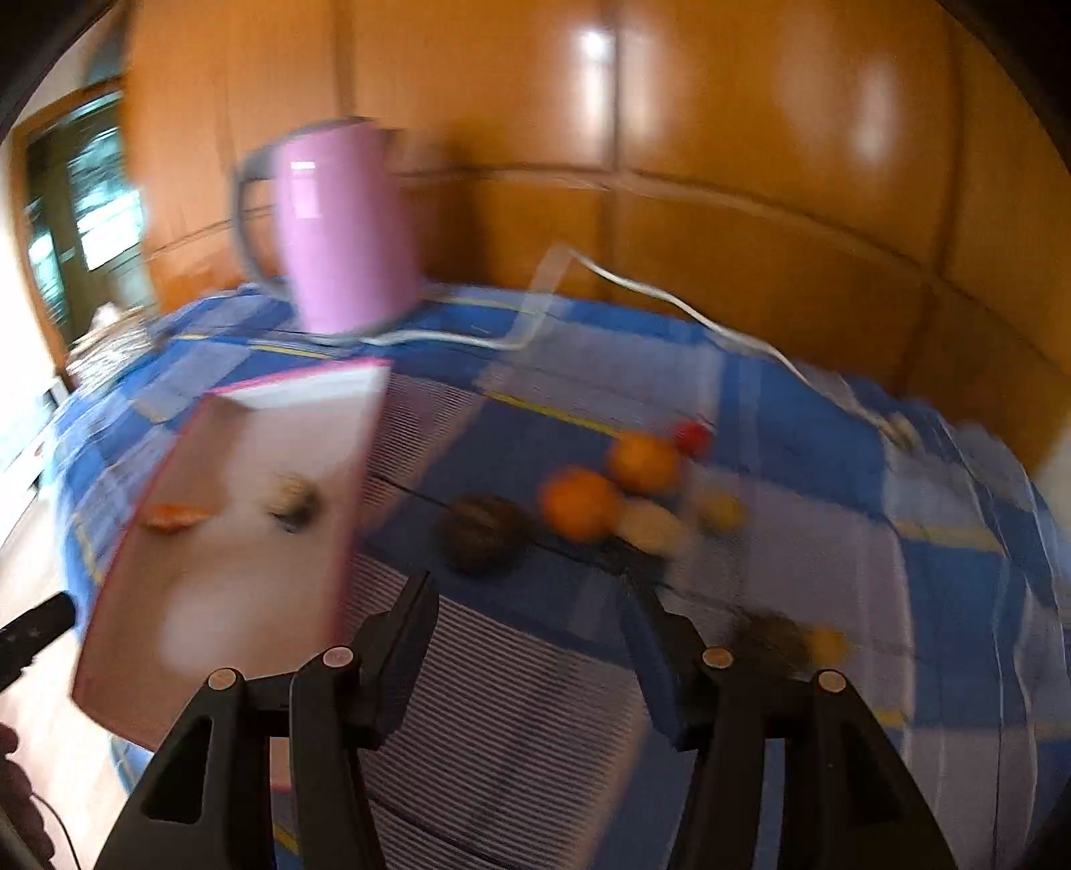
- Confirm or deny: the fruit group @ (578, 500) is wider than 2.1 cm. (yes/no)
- yes
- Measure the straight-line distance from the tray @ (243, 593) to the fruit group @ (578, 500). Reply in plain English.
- Straight line: 19.1 cm.
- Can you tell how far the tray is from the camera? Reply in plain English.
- Roughly 18.2 cm.
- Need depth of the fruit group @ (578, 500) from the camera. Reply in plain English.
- The depth is 20.2 cm.
